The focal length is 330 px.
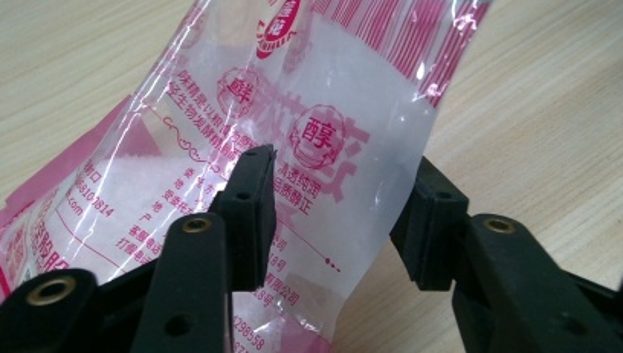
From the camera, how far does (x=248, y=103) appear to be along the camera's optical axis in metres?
0.118

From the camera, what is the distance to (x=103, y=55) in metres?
0.215

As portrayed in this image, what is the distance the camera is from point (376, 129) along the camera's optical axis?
0.308 ft

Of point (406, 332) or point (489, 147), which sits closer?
point (406, 332)

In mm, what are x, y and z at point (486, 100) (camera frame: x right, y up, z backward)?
(86, 38, -163)

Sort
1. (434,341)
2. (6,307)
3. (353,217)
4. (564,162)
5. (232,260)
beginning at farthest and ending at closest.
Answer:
(564,162), (434,341), (353,217), (232,260), (6,307)

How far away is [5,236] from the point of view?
0.437 ft

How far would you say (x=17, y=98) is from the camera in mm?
206

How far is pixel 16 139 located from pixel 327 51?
0.199 m

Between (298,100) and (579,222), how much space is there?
0.394 ft

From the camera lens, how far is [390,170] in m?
0.083

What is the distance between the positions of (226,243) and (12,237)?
11.0 centimetres

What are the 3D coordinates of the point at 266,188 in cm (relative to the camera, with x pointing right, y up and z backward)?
(-1.2, -0.3, -8.5)

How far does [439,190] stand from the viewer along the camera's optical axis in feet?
0.261

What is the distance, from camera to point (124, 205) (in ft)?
0.346

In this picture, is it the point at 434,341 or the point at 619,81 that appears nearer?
the point at 434,341

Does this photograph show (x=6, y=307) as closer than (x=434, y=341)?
Yes

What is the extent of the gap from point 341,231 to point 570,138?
0.402ft

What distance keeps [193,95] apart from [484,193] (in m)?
0.122

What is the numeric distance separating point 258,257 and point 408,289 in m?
0.073

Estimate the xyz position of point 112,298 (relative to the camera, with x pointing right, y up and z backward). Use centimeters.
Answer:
(-3.9, -2.4, -6.3)

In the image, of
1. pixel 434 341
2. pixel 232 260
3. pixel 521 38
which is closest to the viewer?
pixel 232 260

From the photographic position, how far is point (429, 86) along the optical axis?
0.287 ft
